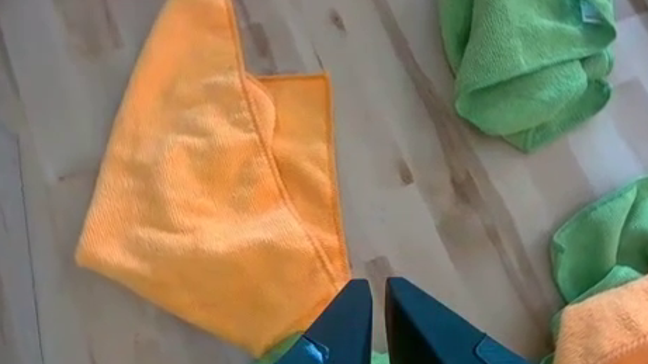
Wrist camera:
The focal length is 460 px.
Relative to the gripper's fingertips, the green towel at (529,24) is positioned 5 inches right, 3 inches up and 11 inches forward.
Moving straight along its axis, the tool tip reaches the level of the orange towel at (212,232) after 8 inches.
From the hand's current position, the orange towel at (212,232) is to the left.
